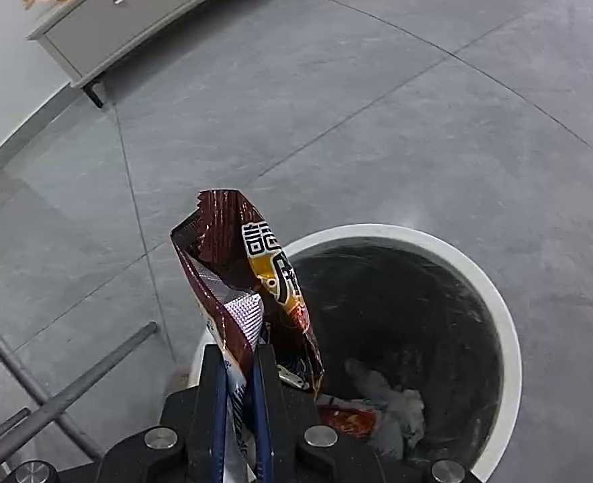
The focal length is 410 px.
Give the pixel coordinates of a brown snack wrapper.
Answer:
(244,282)

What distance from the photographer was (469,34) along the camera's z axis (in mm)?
836

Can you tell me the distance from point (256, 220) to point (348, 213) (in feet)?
1.823

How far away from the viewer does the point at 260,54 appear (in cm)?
110.6

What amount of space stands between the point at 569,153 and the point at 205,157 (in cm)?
76.5

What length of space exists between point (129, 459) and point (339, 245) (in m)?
0.284

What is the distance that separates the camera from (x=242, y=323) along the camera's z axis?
11.5 centimetres

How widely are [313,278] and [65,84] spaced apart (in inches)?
66.65

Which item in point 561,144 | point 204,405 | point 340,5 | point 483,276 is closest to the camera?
point 204,405

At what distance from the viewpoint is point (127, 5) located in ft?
3.847

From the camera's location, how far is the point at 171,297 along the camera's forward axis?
0.730 meters

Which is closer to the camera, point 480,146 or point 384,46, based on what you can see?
point 480,146

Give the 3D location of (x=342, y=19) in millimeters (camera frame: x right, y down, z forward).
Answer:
(150, -628, 1059)

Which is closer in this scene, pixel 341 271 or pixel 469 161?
pixel 341 271

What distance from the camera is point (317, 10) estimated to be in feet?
3.746

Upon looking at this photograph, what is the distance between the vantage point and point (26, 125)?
1529 mm

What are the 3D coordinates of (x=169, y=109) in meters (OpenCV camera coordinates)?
(-0.362, -0.388, 1.127)

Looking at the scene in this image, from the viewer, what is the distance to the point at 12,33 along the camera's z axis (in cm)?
124.0
